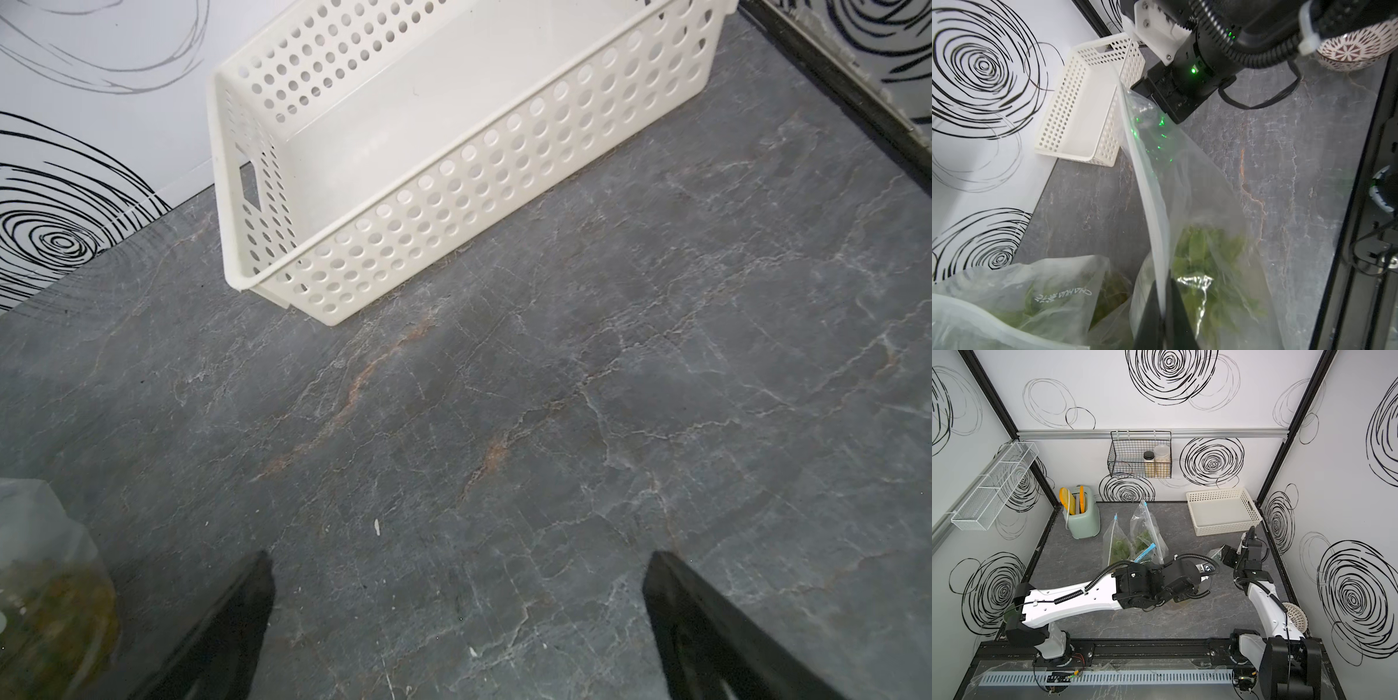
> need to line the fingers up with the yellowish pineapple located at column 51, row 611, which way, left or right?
The lateral correction needed for the yellowish pineapple located at column 51, row 611 is to the left.
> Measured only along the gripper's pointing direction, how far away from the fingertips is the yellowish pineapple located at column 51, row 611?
Ignoring sideways offset, the yellowish pineapple located at column 51, row 611 is ahead of the fingertips along the approach axis by 8.7 centimeters.
